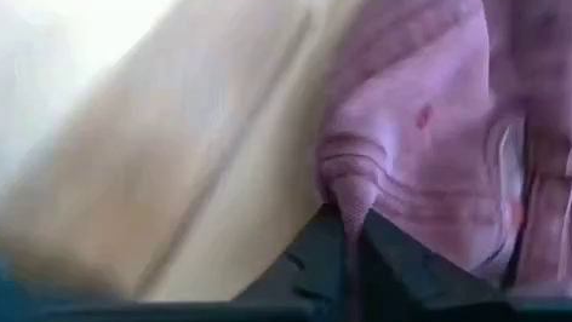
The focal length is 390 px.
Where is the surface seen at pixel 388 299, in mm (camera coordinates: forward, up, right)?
(70, -25, 19)

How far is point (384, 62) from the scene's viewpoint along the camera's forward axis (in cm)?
13.2

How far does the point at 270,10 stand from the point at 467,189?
9.3cm

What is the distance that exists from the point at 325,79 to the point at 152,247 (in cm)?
7.7

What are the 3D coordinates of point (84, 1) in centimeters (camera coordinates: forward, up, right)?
(10.7, 4.3, -5.4)

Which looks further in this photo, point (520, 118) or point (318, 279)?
point (520, 118)

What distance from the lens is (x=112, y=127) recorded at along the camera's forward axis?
108 millimetres

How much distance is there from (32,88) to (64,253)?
0.042m

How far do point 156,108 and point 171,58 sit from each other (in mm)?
15

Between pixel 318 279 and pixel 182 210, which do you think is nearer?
pixel 318 279

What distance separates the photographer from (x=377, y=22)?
13.8 cm

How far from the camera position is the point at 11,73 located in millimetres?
100

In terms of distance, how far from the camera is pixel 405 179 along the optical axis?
0.132 metres

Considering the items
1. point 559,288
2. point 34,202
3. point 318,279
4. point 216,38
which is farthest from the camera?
point 559,288

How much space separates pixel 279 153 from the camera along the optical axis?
127mm

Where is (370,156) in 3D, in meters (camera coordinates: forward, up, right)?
(0.121, 0.001, 0.026)

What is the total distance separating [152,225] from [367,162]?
0.212 feet

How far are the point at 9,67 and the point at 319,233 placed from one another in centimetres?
8.6

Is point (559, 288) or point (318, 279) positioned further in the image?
point (559, 288)

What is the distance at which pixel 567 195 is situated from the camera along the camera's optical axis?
15.0cm

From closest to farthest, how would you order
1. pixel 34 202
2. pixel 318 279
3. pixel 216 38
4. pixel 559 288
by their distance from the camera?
pixel 318 279, pixel 34 202, pixel 216 38, pixel 559 288

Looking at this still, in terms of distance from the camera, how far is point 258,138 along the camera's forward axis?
0.124 meters

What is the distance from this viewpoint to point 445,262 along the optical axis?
6.8cm
